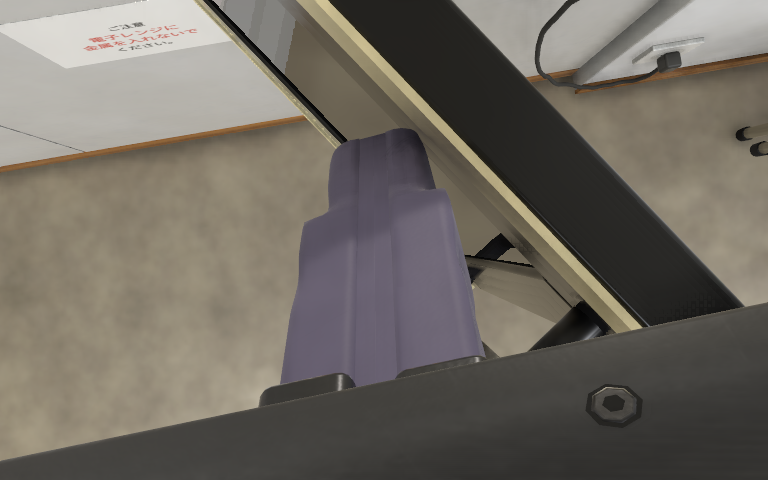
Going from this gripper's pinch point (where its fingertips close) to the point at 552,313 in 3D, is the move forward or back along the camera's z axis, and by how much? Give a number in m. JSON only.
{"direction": "forward", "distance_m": 0.050}

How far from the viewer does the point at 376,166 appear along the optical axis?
134 millimetres

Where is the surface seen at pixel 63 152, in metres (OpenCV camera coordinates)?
(-0.583, -0.159, 1.202)

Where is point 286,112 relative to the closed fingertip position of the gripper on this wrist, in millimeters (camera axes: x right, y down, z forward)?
(-176, -214, 1038)

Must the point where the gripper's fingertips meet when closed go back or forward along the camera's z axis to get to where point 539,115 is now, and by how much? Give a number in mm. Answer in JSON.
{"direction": "back", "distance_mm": 33}

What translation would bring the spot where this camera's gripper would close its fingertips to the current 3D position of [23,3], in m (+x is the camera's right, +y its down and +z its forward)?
(-0.313, -0.190, 0.422)

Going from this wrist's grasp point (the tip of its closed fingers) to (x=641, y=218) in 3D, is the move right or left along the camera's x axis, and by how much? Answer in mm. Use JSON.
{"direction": "right", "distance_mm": 46}

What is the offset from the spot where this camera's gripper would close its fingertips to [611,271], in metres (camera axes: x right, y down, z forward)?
(0.041, 0.021, -0.032)

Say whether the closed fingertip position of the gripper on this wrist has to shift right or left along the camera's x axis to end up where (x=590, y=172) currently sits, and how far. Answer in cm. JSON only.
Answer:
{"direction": "right", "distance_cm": 3.7}

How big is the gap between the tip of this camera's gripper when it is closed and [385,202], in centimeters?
3.1

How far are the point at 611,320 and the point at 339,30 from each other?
0.075m

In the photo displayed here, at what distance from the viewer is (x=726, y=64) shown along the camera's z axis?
4.132 feet

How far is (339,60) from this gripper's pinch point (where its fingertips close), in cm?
3.0

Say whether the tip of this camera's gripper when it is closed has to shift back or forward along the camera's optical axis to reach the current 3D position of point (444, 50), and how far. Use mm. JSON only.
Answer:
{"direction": "back", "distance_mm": 33}

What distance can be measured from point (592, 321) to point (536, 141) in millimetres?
55

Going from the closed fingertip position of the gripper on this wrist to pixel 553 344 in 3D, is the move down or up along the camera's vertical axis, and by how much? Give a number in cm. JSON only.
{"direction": "down", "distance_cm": 4.0}

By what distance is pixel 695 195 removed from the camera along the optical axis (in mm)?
1306

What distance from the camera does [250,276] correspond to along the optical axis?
129.3 cm

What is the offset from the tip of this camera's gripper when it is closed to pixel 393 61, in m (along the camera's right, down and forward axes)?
(0.002, -0.017, -0.033)

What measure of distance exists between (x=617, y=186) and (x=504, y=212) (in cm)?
2.2
